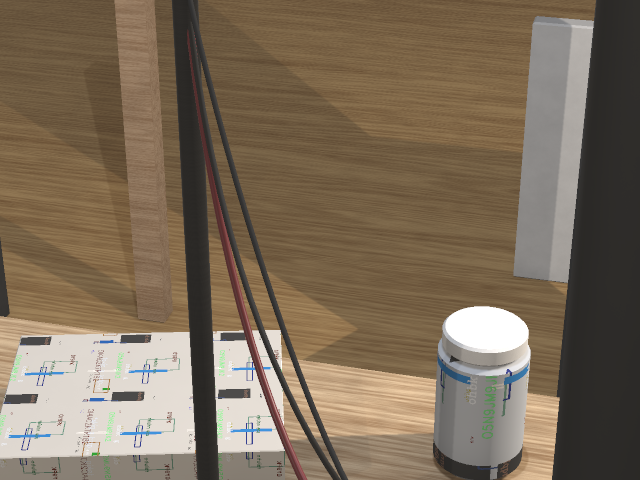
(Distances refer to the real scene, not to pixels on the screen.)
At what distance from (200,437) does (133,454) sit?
12.9 centimetres

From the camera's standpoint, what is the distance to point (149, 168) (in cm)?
283.5

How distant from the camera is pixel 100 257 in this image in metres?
3.27

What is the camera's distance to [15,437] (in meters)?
1.03

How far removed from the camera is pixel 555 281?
316.7cm

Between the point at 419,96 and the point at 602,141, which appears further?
the point at 419,96

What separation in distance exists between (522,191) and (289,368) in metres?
1.95

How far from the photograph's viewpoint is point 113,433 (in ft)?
3.38

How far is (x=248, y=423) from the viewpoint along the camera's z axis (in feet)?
3.42

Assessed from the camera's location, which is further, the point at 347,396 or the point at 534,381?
the point at 534,381

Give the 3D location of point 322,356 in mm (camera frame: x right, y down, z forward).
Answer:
(5, 244, 2899)

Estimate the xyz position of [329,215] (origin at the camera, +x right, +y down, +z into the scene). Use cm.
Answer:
(2.4, -6.1, 345.7)

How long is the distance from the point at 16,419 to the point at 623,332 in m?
0.59

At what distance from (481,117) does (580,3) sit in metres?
1.09

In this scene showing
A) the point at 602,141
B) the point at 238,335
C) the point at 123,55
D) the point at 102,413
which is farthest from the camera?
the point at 123,55

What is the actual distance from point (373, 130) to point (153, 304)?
1.14 m

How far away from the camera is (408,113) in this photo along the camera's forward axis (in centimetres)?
401.7

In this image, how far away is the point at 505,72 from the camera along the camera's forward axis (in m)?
4.30

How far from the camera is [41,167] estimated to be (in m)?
3.70

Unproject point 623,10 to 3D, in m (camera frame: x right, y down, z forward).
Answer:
(0.116, -0.088, 0.532)

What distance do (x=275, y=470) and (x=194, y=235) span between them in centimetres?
26.4

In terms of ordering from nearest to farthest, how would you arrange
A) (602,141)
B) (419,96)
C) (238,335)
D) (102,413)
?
1. (602,141)
2. (102,413)
3. (238,335)
4. (419,96)
